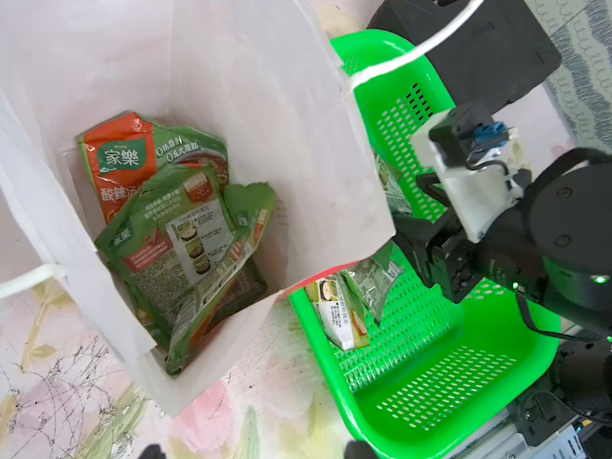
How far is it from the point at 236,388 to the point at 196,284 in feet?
0.36

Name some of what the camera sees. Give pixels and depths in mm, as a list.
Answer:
- loose packets (342, 301): 325 mm
- basket (481, 389): 382 mm
- bag (237, 71): 251 mm

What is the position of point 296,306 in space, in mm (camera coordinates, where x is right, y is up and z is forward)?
(-10, -61, 319)

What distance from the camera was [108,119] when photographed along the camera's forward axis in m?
0.31

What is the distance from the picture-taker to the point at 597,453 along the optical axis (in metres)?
0.51

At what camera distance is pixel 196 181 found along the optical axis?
335mm

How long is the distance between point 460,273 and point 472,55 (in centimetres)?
33.3

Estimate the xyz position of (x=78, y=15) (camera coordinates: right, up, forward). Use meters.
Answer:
(-0.132, 0.116, 0.207)

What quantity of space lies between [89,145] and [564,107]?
786 mm

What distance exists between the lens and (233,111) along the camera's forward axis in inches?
11.17

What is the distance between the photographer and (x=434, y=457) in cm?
32.6

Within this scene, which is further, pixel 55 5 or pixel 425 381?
pixel 425 381

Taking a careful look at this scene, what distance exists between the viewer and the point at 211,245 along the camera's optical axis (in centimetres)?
36.2

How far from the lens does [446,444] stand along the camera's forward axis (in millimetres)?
335

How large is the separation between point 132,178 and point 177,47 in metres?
0.12

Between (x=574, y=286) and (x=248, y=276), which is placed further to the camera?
(x=248, y=276)

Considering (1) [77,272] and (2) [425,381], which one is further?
(2) [425,381]

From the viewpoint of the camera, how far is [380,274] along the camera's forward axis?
396 millimetres
